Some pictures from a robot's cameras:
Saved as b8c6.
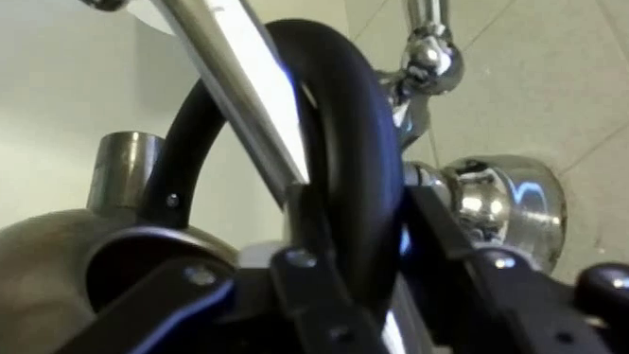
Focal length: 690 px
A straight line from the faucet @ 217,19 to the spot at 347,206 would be 0.058 m long.
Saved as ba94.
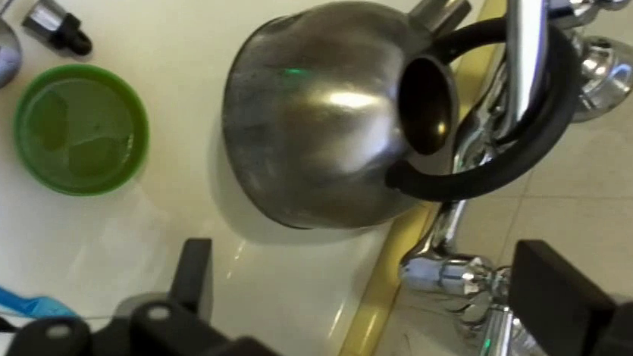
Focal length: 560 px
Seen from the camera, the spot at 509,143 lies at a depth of 0.373 m.
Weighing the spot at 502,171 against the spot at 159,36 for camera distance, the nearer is the spot at 502,171.
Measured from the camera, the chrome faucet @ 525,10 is 0.333 m away.
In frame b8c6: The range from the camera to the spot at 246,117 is 0.174 m.
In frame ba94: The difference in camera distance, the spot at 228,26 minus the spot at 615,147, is 0.195 m.
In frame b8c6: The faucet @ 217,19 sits 0.173 m from the camera.
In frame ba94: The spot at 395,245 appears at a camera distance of 0.540 m.
